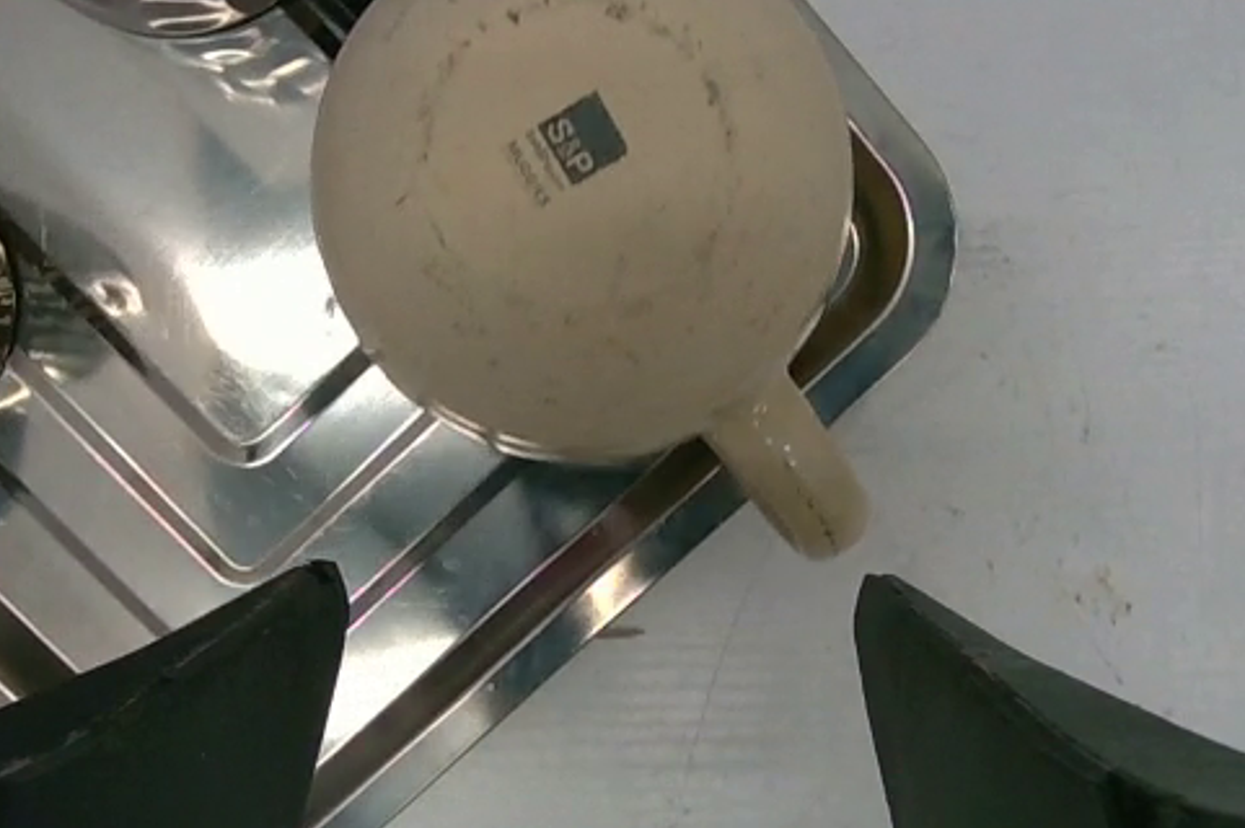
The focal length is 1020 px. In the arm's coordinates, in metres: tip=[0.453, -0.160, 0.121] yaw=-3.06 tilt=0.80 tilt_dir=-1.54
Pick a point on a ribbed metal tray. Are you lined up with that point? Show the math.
Ribbed metal tray: at (187, 435)
Where the gripper would land, going straight down: (594, 508)
Offset right in the picture ≈ -0.100 m
Offset up in the picture ≈ 0.017 m
Picture right, in the arm's axes = (cos(yaw), sin(yaw)) = (cos(-3.06), sin(-3.06)) = (-0.997, -0.082)
Picture up, in the arm's axes = (-sin(yaw), cos(yaw)) = (0.082, -0.997)
Move = offset right * picture right + offset up * picture up = -0.100 * (-0.997, -0.082) + 0.017 * (0.082, -0.997) = (0.101, -0.009) m
Target = tip + move = (0.453, -0.160) + (0.101, -0.009) = (0.554, -0.169) m
Distance to move = sqrt(0.101^2 + (-0.009)^2) = 0.101 m
Lined up (within 0.02 m)? 0.101 >= 0.02, so no
